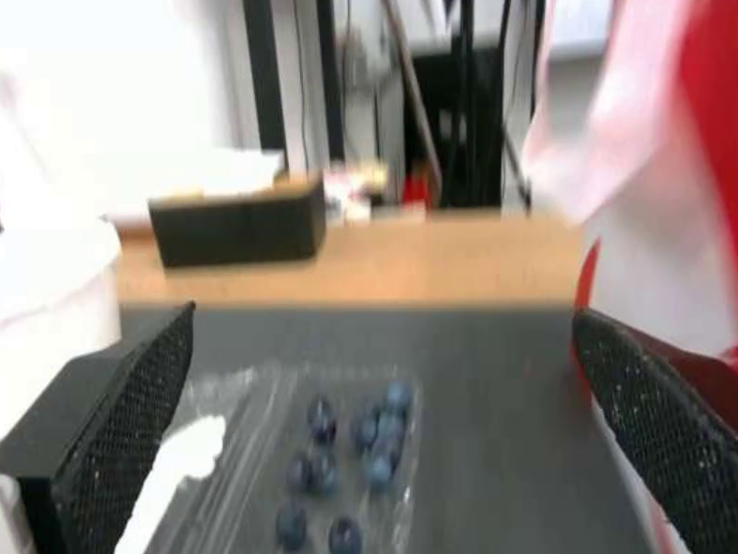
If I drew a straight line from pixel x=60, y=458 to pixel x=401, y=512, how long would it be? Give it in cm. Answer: Best guess: 20.0 cm.
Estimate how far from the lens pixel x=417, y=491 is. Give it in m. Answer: About 0.249 m from the camera.
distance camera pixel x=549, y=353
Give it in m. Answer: Looks like 0.306 m.
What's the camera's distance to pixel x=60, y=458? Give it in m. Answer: Pixel x=60, y=458 sits about 0.068 m away.
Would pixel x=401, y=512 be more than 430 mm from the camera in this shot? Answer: No.
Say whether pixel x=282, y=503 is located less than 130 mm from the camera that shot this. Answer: No.
